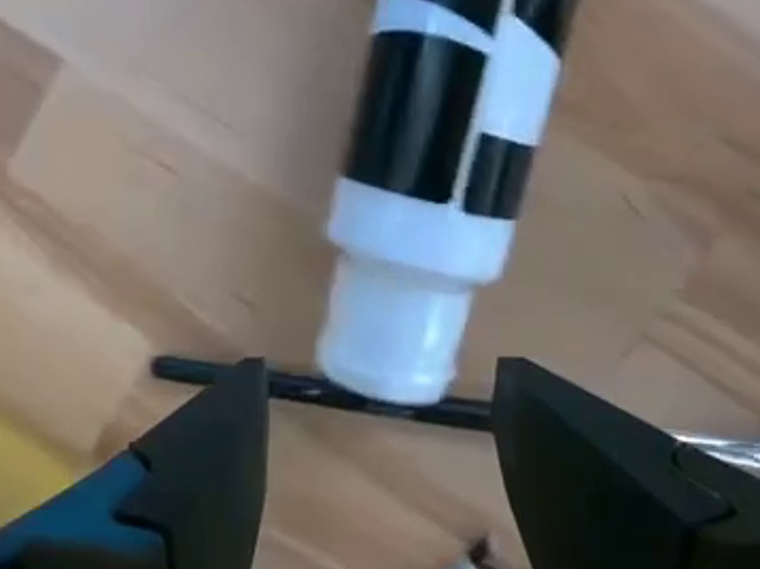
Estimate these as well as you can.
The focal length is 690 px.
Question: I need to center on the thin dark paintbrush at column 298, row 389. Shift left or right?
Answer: left

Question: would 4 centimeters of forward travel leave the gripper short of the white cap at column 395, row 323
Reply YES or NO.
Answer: NO

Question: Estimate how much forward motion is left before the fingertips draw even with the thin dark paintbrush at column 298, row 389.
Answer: around 42 millimeters

